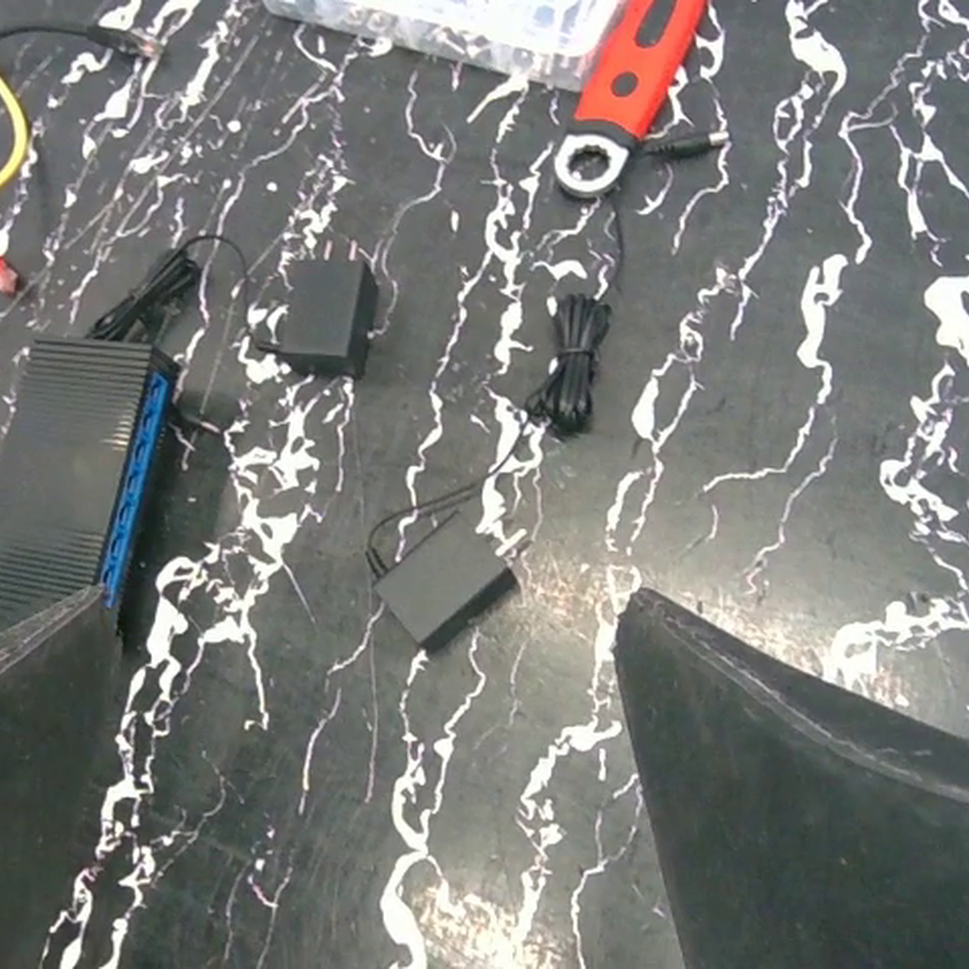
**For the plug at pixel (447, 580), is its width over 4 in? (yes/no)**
No

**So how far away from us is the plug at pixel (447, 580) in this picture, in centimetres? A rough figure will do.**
35 cm.

